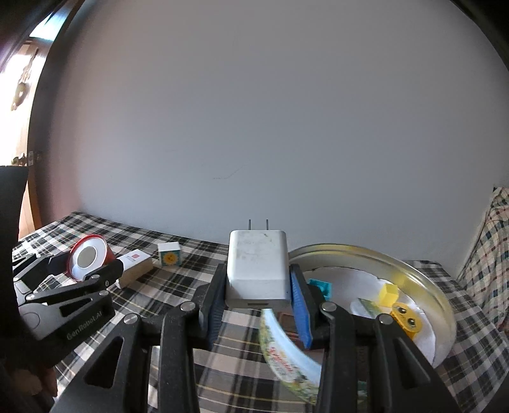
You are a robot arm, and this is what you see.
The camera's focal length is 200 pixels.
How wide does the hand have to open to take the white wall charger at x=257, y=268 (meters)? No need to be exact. Approx. 0.03 meters
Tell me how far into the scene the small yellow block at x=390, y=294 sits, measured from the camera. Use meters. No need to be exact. Approx. 0.23 meters
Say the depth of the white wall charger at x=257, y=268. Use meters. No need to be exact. Approx. 0.10 meters
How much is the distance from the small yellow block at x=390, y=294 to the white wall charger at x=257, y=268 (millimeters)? Approx. 249 millimeters
